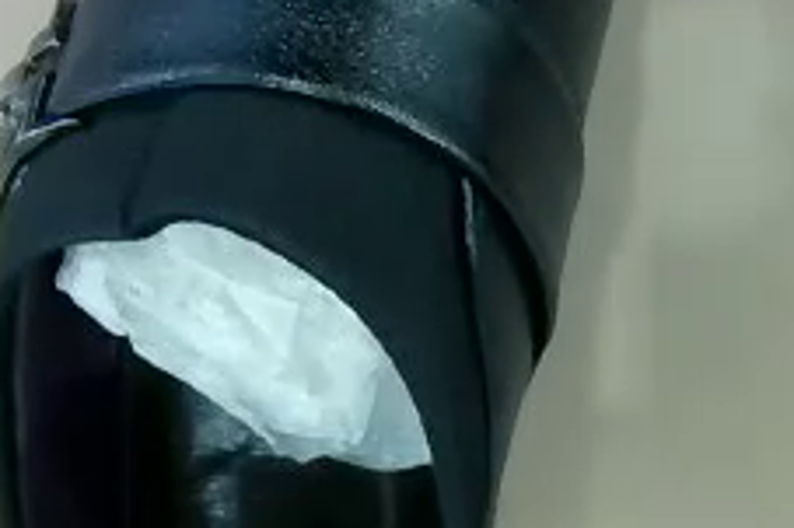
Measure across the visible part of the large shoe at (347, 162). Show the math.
Physical size ≈ 7.6 cm
Edges: (8, 92), (570, 209)
Size in the image = √((570 - 8)² + (209 - 92)²) = 574 px
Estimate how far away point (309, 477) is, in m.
0.170
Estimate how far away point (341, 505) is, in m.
0.169
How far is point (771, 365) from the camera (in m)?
0.227
